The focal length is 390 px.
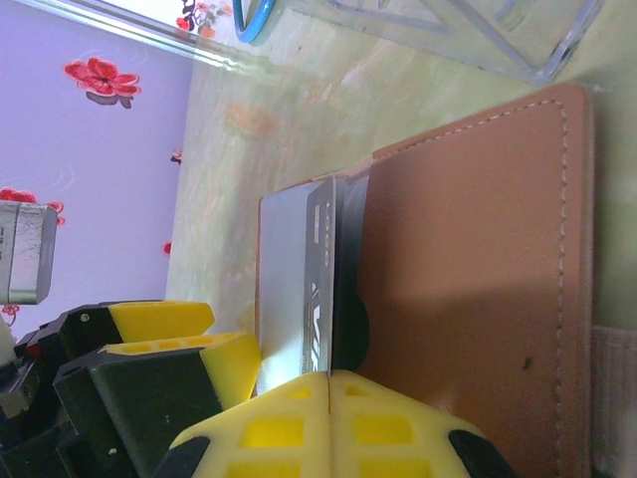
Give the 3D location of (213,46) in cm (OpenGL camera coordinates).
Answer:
(-14.0, 25.1, -50.0)

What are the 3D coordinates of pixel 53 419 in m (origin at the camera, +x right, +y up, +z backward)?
(-0.103, -0.069, -0.147)

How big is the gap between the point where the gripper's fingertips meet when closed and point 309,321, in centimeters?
3.0

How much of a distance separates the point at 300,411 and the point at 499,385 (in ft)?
0.124

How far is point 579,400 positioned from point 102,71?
830 millimetres

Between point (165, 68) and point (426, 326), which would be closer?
point (426, 326)

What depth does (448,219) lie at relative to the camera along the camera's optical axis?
3.45 inches

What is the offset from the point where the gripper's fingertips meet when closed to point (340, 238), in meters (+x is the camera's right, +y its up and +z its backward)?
(0.004, 0.037, -0.029)

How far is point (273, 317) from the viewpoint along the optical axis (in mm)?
155

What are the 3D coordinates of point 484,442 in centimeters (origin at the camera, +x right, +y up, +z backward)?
(2.6, -3.2, -6.0)

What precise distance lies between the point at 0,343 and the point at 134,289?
497mm

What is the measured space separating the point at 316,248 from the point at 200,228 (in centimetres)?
31.2

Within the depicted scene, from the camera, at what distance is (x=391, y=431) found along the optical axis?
0.072 meters

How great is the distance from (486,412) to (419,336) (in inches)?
0.86

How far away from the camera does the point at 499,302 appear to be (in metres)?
0.075

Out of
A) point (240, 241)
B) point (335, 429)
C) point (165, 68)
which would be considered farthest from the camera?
point (165, 68)

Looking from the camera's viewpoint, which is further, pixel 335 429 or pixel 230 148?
pixel 230 148

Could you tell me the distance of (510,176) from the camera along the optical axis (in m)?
0.076

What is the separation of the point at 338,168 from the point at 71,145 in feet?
2.166

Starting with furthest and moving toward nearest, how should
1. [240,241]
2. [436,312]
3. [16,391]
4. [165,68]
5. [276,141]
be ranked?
[165,68]
[240,241]
[276,141]
[16,391]
[436,312]

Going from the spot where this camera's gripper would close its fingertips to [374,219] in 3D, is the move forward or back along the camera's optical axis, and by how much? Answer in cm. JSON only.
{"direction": "forward", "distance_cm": 1.9}

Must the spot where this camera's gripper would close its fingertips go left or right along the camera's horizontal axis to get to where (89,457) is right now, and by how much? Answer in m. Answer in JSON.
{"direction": "left", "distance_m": 0.079}

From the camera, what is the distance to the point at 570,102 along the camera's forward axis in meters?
0.068

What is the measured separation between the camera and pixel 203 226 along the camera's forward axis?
388mm

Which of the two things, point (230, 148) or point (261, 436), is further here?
point (230, 148)

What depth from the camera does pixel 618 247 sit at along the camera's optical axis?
6.2 centimetres

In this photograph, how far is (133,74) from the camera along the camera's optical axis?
713mm
